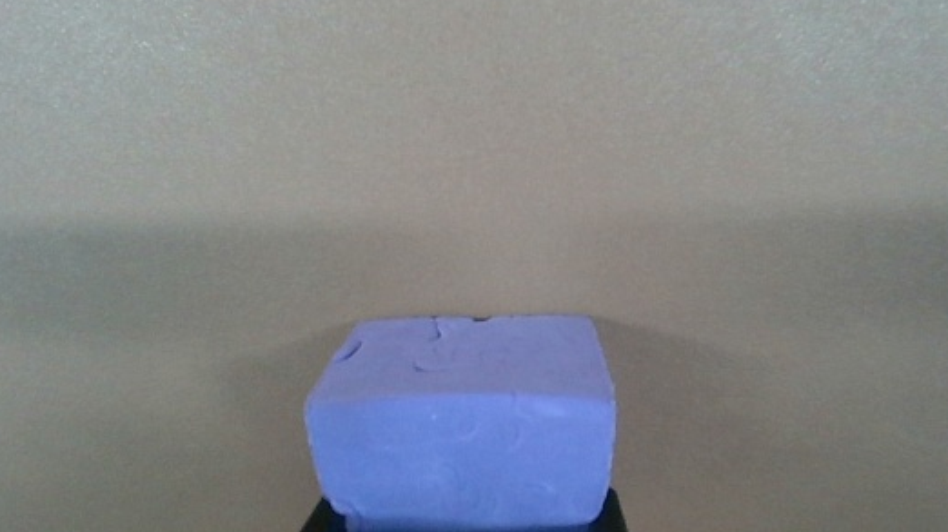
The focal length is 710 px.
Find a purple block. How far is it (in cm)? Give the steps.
Pixel: (451, 423)
Endpoints: (308, 426), (614, 420)
Apparent size = √((614 - 308)² + (426 - 420)²) = 306 px
True size ≈ 5.7 cm
Depth = focal length · true size / apparent size = 710 · 5.7 / 306 = 13.2 cm
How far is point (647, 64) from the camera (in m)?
0.172
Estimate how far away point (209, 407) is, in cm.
19.4
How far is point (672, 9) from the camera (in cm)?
16.9
